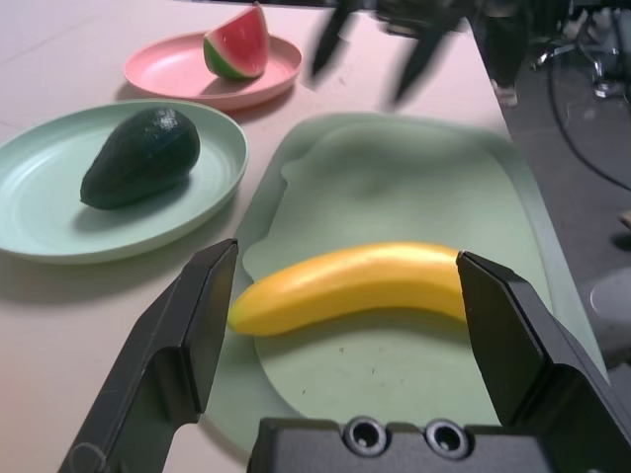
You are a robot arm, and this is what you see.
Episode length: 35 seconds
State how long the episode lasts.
The episode lasts 35 seconds.
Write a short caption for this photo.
Robot gripper over toy fruit on a table
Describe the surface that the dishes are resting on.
A pale, light-coloured tabletop
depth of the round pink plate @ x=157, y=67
The distance from the camera to the round pink plate @ x=157, y=67 is 0.46 m.
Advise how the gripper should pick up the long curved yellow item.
Grip it gently around the middle
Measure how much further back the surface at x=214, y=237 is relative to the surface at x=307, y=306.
With the surface at x=307, y=306 set to zero depth, the surface at x=214, y=237 sits at 0.07 m.
